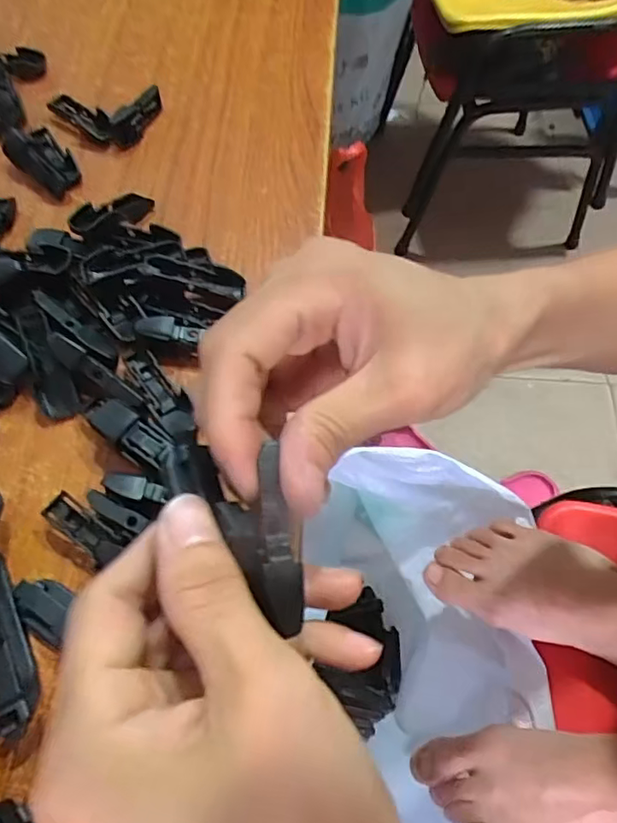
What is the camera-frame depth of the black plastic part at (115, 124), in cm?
35.8
